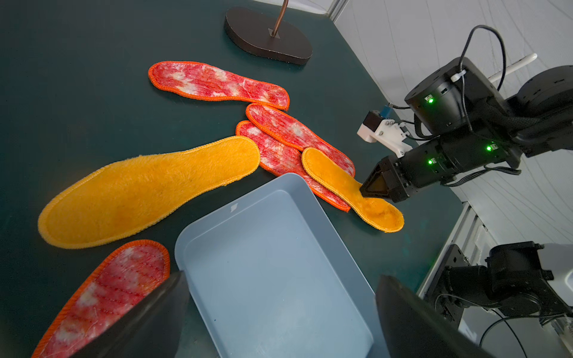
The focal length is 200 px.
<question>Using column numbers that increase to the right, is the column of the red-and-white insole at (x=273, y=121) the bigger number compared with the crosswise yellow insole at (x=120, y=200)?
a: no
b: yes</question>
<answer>b</answer>
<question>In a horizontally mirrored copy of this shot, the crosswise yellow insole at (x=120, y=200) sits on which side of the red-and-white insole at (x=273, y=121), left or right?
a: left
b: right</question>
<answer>b</answer>
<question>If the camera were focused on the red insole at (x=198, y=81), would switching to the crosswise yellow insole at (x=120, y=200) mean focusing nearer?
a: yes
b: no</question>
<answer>a</answer>
